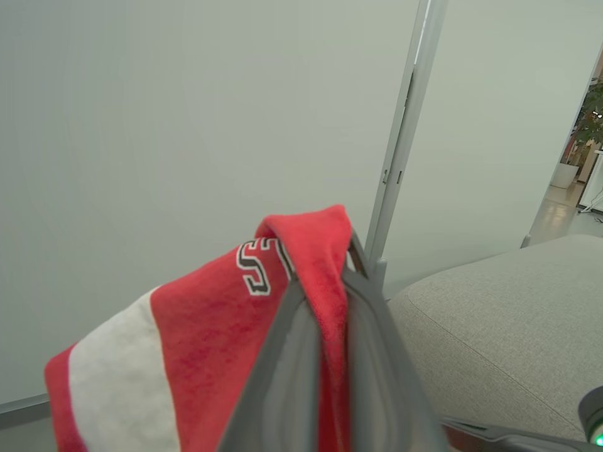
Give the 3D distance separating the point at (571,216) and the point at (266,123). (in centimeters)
About 370.3 cm, straight-line.

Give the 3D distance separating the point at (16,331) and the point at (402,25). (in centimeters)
About 88.6 cm, straight-line.

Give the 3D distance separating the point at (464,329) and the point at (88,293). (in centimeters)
About 60.6 cm, straight-line.

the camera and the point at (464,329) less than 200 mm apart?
no

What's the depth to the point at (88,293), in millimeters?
I'd estimate 522 mm.

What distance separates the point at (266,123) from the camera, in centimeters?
That's 55.2 cm.

